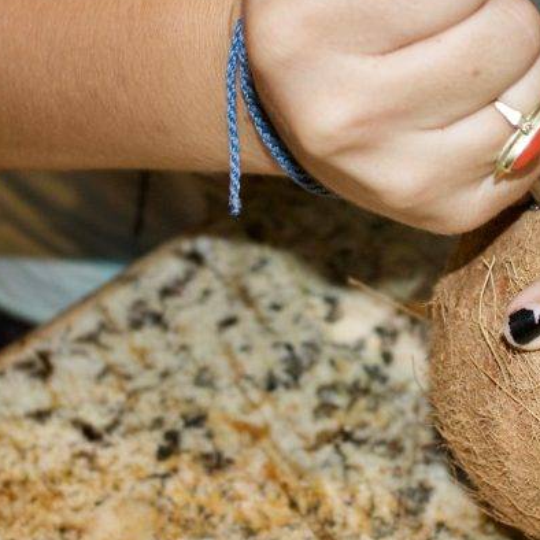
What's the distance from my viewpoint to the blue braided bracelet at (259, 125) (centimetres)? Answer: 41.7 centimetres
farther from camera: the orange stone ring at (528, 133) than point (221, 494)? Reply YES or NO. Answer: NO
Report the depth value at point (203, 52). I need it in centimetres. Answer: 42.2 centimetres
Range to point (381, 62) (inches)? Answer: 14.4 inches
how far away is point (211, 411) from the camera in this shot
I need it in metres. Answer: 0.498 metres
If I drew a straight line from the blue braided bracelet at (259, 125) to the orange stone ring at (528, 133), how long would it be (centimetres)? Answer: 7.2 centimetres
